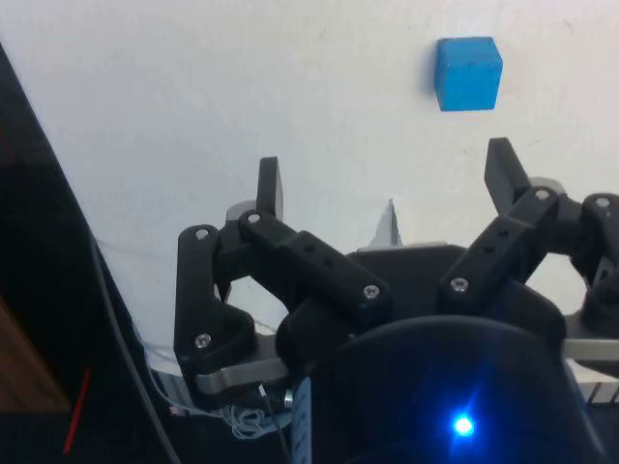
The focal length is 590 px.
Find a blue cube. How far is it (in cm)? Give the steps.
Position in the image: (468, 73)
Opposite edges: (468, 37), (468, 110)
Size in pixels = 110 − 37 = 73 px
True size ≈ 6.8 cm
Distance = focal length × true size ÷ size in pixels = 590 × 6.8 ÷ 73 = 55.0 cm
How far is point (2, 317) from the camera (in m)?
1.166
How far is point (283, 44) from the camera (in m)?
0.562
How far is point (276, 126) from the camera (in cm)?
62.7
